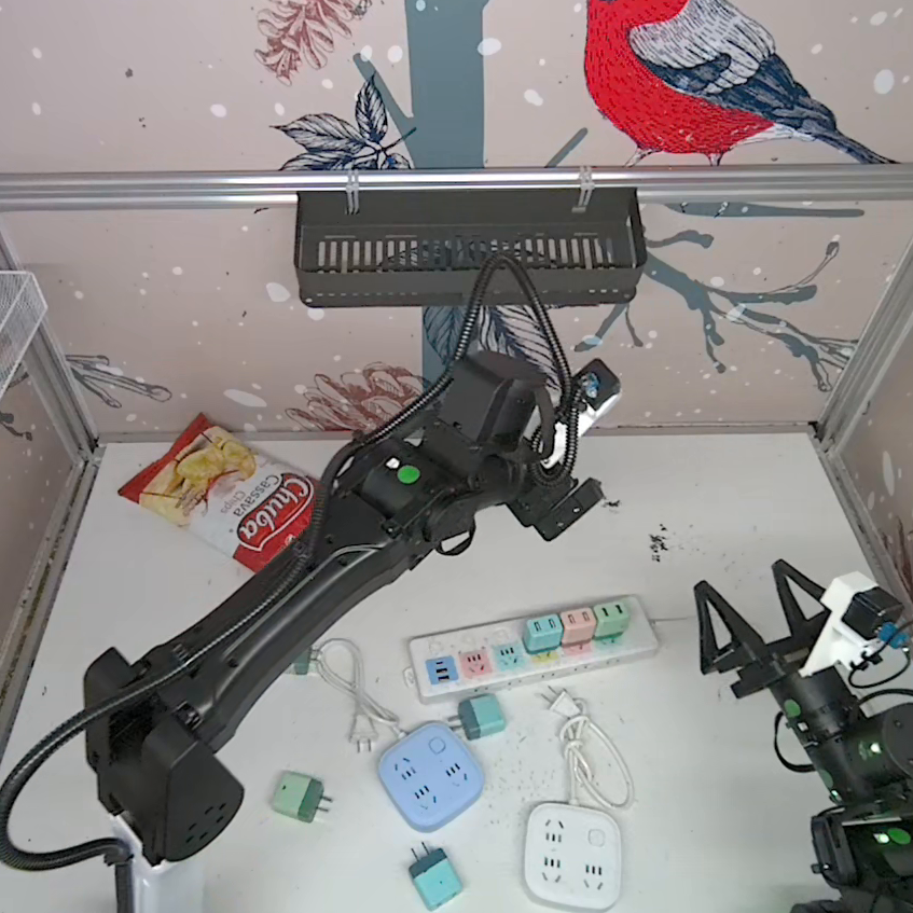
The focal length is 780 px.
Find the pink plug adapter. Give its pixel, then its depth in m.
(579, 624), 0.936 m
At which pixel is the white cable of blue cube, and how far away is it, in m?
(357, 695), 0.948 m
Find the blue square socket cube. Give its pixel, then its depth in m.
(432, 776), 0.863 m
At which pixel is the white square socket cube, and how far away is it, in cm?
(575, 852), 81.0 cm
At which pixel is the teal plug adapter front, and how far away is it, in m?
(438, 883), 0.798 m
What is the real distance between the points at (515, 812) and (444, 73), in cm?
82.6
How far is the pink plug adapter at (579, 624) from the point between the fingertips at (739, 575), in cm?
24.8
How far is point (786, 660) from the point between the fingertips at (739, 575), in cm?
10.4
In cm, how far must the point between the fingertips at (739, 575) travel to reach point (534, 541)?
19.9
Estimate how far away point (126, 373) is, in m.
1.191
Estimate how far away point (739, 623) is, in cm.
65.8
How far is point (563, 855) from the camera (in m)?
0.808
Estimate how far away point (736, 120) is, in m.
0.919
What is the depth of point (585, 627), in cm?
93.6
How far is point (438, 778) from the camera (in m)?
0.860
